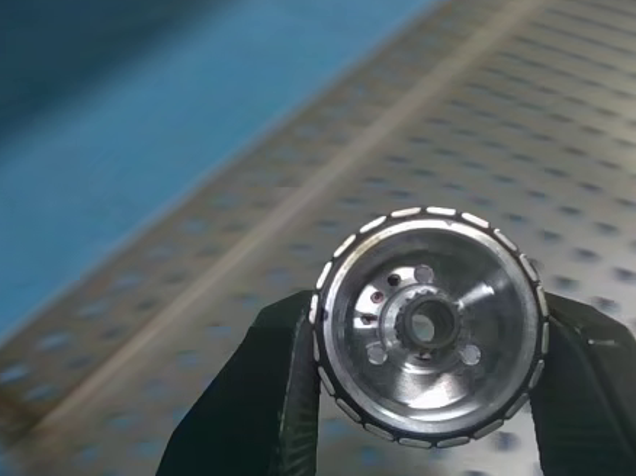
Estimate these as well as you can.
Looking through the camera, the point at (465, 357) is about 3.8 in away.
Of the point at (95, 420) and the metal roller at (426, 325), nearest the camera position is the metal roller at (426, 325).
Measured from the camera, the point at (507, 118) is 10.0 in away.
